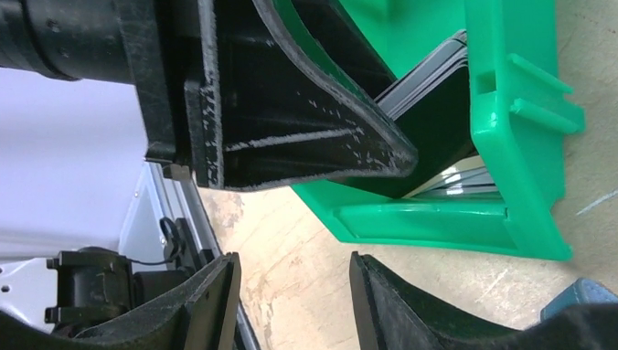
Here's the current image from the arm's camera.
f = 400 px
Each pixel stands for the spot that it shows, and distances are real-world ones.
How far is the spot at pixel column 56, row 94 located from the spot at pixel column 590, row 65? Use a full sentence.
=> A string stretched from the spot at pixel column 56, row 94 to the spot at pixel column 590, row 65 would measure 0.58m.
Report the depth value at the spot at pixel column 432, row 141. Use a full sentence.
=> Measured from the camera, the spot at pixel column 432, row 141 is 0.17m away.
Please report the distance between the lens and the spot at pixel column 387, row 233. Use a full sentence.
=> Looking through the camera, the spot at pixel column 387, row 233 is about 0.21m away.
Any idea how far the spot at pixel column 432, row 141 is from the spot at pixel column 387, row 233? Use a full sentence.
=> As the crow flies, the spot at pixel column 432, row 141 to the spot at pixel column 387, row 233 is 0.06m.
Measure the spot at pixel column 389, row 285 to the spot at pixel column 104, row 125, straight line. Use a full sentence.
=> distance from the spot at pixel column 389, row 285 to the spot at pixel column 104, row 125 is roughly 0.59m
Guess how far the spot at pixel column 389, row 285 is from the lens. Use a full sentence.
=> The depth of the spot at pixel column 389, row 285 is 0.10m.
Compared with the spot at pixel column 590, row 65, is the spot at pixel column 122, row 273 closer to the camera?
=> No.
